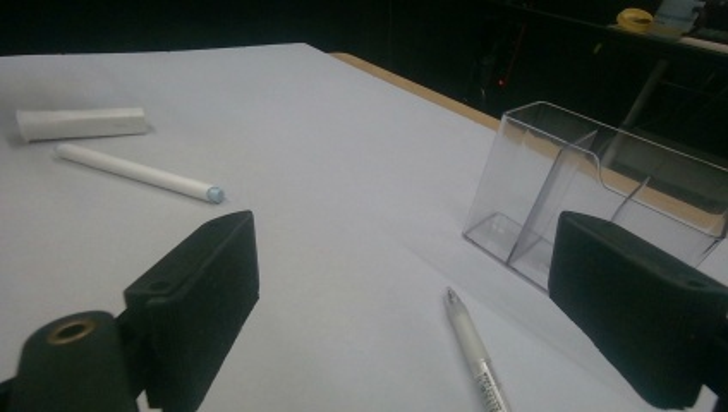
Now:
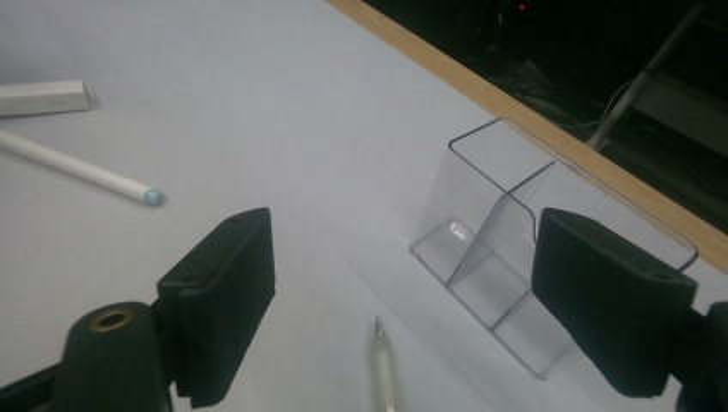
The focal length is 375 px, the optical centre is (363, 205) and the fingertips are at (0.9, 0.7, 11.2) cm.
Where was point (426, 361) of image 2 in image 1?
[504, 326]
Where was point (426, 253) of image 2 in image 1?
[480, 238]
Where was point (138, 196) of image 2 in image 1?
[200, 194]
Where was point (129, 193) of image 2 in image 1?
[192, 192]
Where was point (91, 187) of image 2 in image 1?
[154, 190]
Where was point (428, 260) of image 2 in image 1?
[483, 243]
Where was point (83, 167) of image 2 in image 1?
[148, 171]
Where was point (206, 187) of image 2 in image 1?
[261, 189]
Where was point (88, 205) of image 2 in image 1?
[153, 203]
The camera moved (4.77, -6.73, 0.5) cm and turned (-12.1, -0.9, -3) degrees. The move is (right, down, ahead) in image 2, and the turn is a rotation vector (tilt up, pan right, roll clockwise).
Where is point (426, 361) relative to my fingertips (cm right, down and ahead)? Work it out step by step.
In image 1: (504, 326)
Lens distortion: small
Without the rotation = (504, 326) rotated by (12.1, 0.9, 3) degrees = (500, 250)
Shift in y = 250 - 361 = -111 px
Pixels from centre = 250 - 205 = 45 px
Depth = (focal length * move down - pixels from centre * move ahead) / shift = (375 * (-6.73) - 45 * 0.5) / (-111) = (-2523.75 - 22.5) / (-111) = -2546.25 / (-111) = 22.9 cm
Right of the camera = (x - centre x) * depth / focal length = (426 - 363) * 22.9 / 375 = 3.8 cm
Down from the camera = (y - centre y) * depth / focal length = (361 - 205) * 22.9 / 375 = 9.5 cm
Offset = (right, down, depth) - fingertips = (3.8, 9.5, 22.9) - (0.9, 0.7, 11.2) = (2.9, 8.8, 11.7) cm
Between the fingers? no
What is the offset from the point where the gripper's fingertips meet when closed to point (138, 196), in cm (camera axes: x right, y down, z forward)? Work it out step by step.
In image 1: (200, 194)
Lens distortion: small
Without the rotation = (200, 194) rotated by (12.1, 0.9, 3) degrees = (205, 105)
Shift in y = 105 - 196 = -91 px
Pixels from centre = 105 - 205 = -100 px
Depth = (focal length * move down - pixels from centre * move ahead) / shift = (375 * (-6.73) - (-100) * 0.5) / (-91) = (-2523.75 - (-50)) / (-91) = -2473.75 / (-91) = 27.2 cm
Right of the camera ~ -16.6 cm
Down from the camera ~ -0.7 cm
Offset = (right, down, depth) - fingertips = (-16.6, -0.7, 27.2) - (0.9, 0.7, 11.2) = (-17.5, -1.4, 16.0) cm
Between the fingers? no
